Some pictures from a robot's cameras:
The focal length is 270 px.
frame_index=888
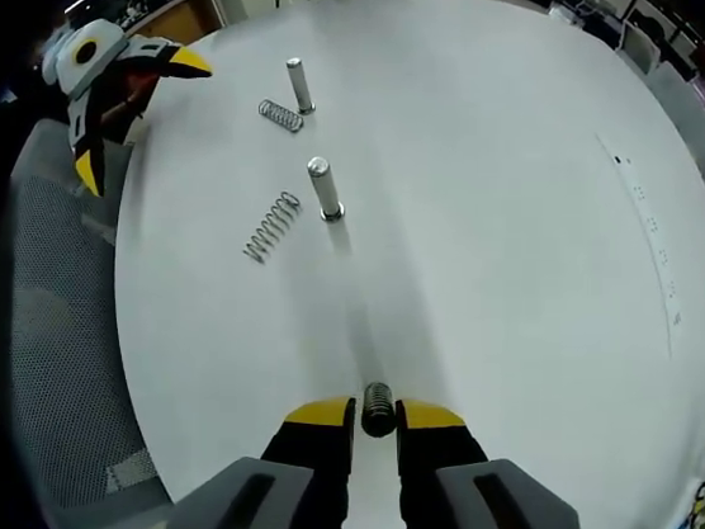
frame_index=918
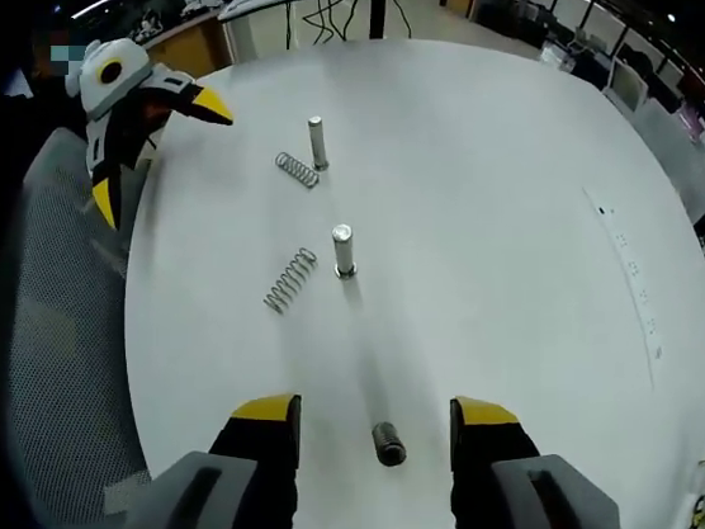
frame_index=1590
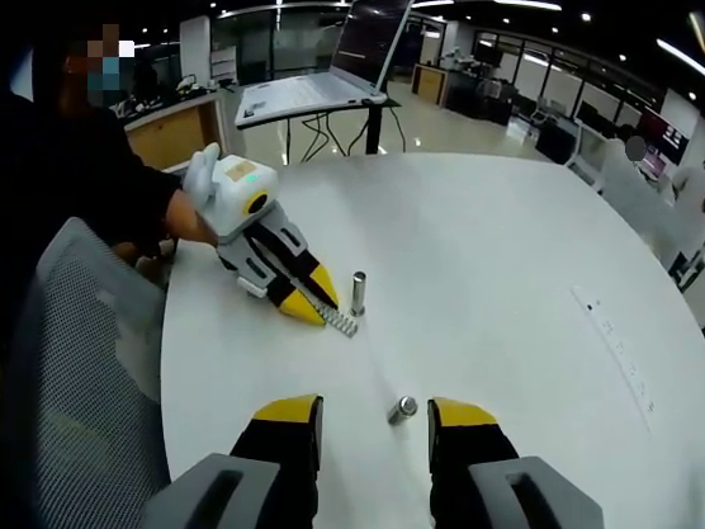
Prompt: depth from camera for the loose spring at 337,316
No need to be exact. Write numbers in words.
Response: two hundred eighty millimetres

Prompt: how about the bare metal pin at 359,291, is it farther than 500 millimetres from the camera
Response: no

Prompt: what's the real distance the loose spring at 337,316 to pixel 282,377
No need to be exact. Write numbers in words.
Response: eighty-seven millimetres

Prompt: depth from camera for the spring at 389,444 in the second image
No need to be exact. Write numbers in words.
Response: one hundred eleven millimetres

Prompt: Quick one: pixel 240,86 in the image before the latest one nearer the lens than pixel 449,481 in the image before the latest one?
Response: no

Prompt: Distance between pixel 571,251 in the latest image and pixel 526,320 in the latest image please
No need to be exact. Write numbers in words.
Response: two hundred forty millimetres

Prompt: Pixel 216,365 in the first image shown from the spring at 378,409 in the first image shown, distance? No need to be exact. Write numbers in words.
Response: one hundred twenty-two millimetres

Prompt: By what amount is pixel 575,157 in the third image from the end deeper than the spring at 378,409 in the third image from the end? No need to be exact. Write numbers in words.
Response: seventy-six millimetres

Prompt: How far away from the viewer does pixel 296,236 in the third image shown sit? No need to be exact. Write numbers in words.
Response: two hundred seventy-nine millimetres

